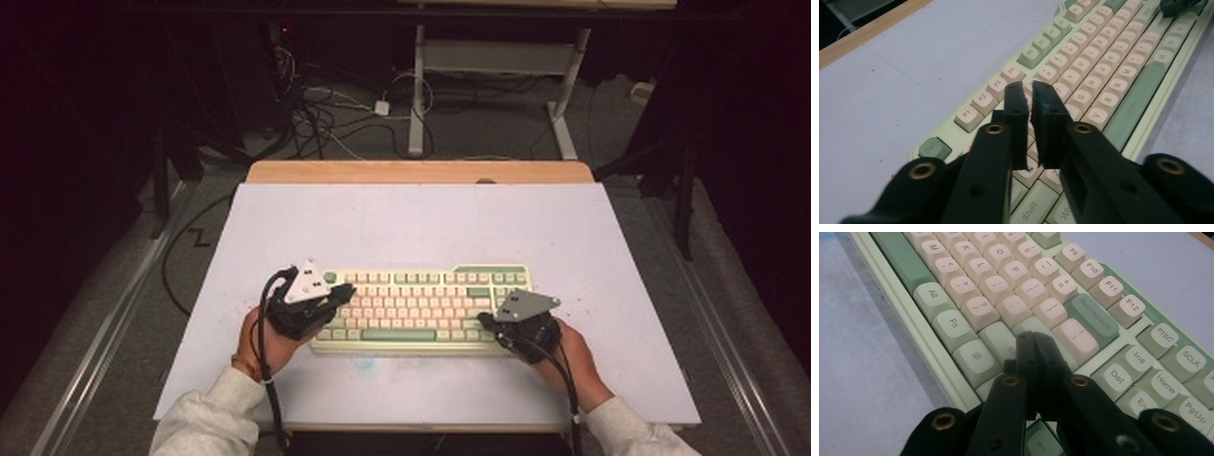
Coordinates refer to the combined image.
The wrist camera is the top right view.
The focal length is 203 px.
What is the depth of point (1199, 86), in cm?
19.6
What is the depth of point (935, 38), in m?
0.297
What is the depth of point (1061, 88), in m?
0.175
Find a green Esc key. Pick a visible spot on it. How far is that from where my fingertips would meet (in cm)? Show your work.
Where the fingertips would meet: pixel (1026, 103), depth ≈ 10.8 cm
Green Esc key: pixel (930, 149), depth ≈ 15.0 cm
Forward = object depth - fingertip depth = 15.0 - 10.8 = 4.2 cm
Right of the fingertips ≈ -6.8 cm
Down from the fingertips ≈ 3.2 cm
Distance = √(forward² + right² + down²) = √(4.2² + (-6.8)² + 3.2²) = 8.6 cm
